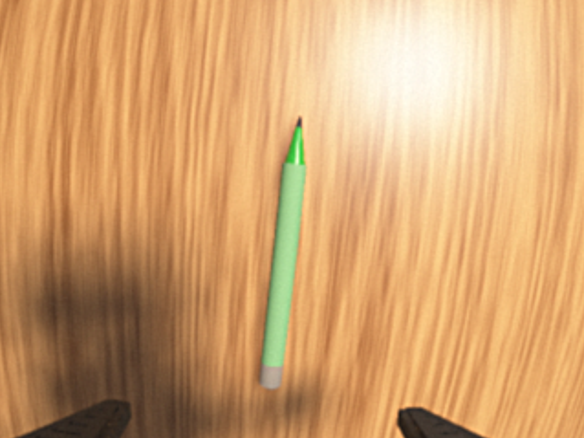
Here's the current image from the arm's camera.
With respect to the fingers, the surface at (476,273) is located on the right.
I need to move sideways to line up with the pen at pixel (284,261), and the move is 0.007 meters to the right.
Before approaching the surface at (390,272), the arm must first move 0.048 meters to the right and 0.023 meters up.
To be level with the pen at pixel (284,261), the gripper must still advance 0.057 meters.
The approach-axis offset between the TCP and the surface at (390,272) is 0.066 meters.
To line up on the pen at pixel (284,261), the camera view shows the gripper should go up.
